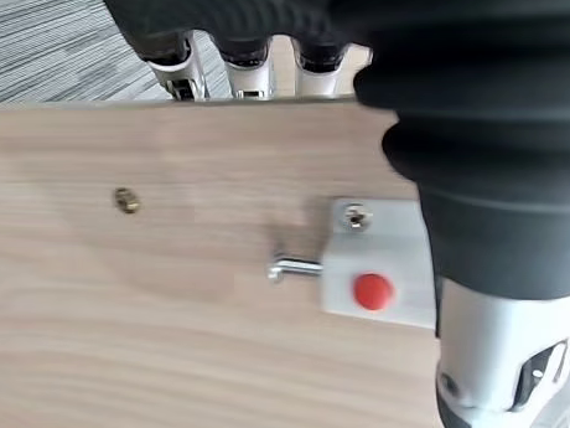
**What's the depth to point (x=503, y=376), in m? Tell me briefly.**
Approximately 0.069m.

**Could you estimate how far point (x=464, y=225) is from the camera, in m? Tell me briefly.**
Roughly 0.060m.

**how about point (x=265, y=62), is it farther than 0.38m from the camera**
No

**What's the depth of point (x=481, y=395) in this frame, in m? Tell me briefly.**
Close to 0.074m.

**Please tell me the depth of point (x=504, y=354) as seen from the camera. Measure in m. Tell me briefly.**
The depth is 0.067m.

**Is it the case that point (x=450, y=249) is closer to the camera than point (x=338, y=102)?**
Yes

